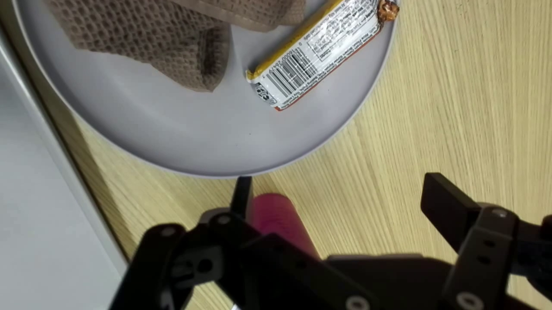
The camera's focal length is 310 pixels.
**The cup at column 280, row 219 closer than 200 millimetres to the lens? (Y/N)**
N

**What's the z-distance of the brown cloth at column 181, row 47 from the camera?**
About 212 millimetres

**the depth at the wrapped snack bar at column 319, row 51?**
About 232 millimetres

**i need the depth for the grey plate at column 258, row 142**
About 291 millimetres

**Of the spot at pixel column 358, row 132 and the spot at pixel column 166, row 107, which sits deeper in the scene?**
The spot at pixel column 358, row 132

**How far back is the spot at pixel column 368, row 167 relative to the spot at pixel column 471, row 253, as seen by the camera?**
About 249 millimetres

